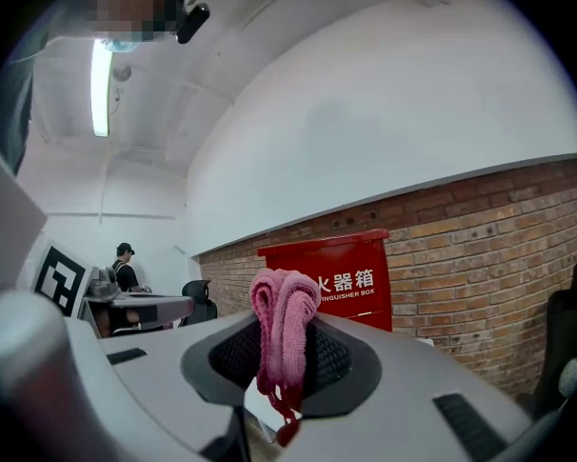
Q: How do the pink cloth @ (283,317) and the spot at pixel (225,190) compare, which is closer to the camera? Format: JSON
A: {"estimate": "pink cloth @ (283,317)"}
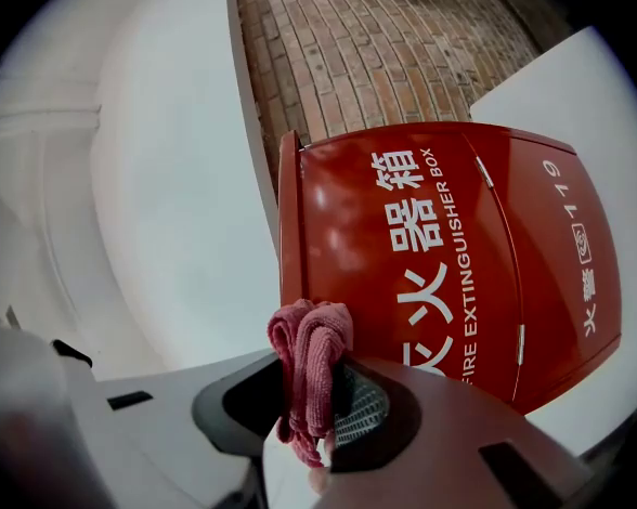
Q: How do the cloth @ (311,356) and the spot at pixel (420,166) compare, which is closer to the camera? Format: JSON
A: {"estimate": "cloth @ (311,356)"}
